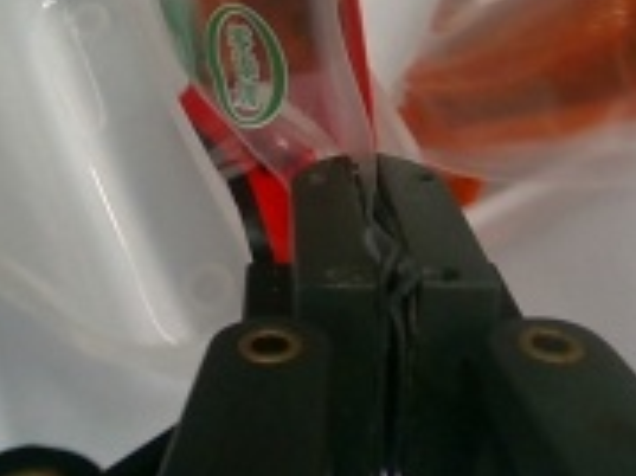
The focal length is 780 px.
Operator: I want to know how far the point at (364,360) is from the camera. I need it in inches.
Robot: 3.1 in
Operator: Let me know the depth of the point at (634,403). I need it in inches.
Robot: 2.6 in
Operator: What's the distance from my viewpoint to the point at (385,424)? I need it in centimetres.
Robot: 8.1 cm
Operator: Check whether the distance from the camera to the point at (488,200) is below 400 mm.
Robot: yes
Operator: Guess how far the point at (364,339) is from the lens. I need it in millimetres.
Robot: 79 mm
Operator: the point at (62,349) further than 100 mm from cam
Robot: yes
